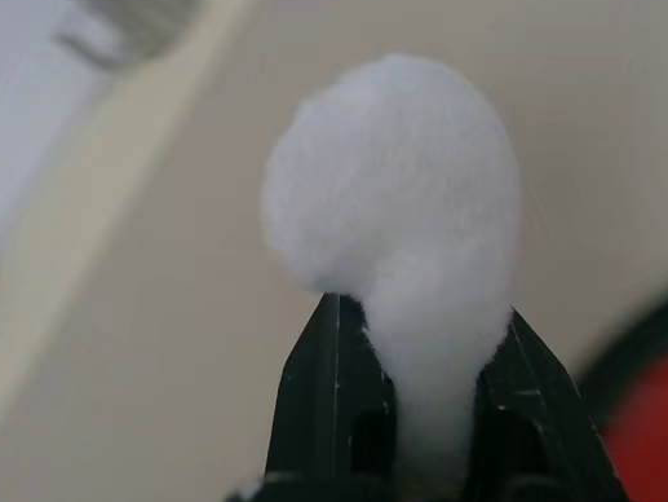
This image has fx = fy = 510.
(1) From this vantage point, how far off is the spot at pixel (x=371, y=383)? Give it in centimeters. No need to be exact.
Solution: Roughly 6 centimeters.
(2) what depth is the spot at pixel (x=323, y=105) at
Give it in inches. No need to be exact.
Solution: Depth: 3 inches.
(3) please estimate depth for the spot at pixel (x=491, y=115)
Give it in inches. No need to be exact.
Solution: Approximately 3 inches.
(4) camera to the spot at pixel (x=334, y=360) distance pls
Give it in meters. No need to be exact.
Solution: Its depth is about 0.06 meters.
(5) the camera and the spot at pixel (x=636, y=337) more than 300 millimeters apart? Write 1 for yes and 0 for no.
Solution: 0
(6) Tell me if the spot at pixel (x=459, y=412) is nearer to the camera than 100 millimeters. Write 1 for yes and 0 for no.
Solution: 1
